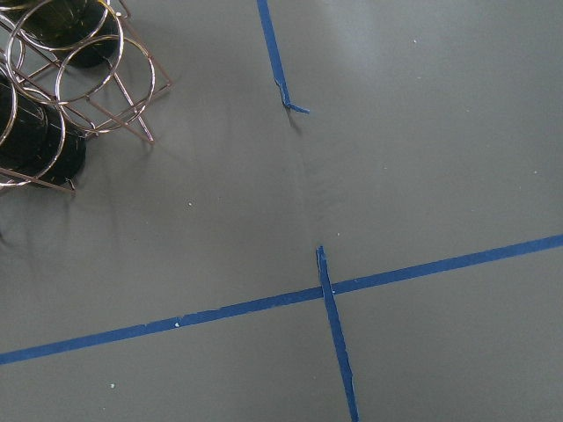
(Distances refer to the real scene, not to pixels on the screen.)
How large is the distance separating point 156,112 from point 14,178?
0.136m

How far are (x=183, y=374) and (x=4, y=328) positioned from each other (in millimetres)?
175

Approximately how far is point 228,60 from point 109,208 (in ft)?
0.602

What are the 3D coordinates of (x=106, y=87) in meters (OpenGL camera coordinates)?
(-0.173, 0.125, -0.405)

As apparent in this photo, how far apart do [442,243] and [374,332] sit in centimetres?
9.9

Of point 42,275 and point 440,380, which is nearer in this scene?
point 440,380

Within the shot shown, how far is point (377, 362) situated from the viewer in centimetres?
35.2

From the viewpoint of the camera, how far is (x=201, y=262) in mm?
374

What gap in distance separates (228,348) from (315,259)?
0.361 ft

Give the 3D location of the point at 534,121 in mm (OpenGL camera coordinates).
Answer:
(230, 84, -372)

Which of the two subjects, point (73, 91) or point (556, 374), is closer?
point (556, 374)

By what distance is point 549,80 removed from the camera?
14.81 inches

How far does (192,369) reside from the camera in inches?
14.24

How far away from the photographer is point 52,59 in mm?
411

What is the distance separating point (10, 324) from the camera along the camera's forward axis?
379mm

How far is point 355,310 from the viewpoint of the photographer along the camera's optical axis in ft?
1.178

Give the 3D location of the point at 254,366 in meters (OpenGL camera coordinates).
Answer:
(-0.024, -0.134, -0.358)

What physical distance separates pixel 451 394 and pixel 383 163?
8.18 inches

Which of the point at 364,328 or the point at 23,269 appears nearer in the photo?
the point at 364,328

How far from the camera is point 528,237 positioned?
35.8 cm

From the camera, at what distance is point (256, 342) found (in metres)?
0.361
